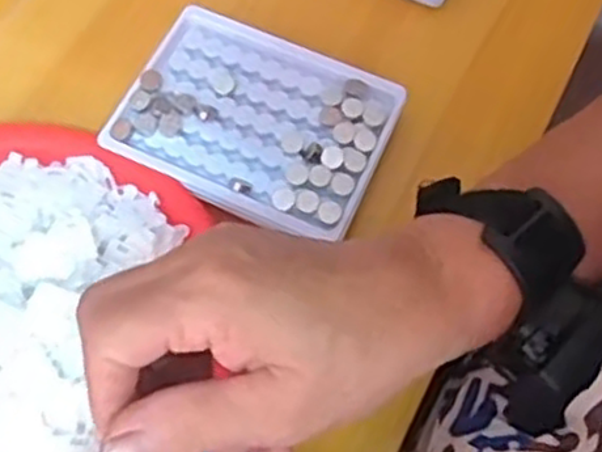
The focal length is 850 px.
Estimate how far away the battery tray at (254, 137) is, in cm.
43.1
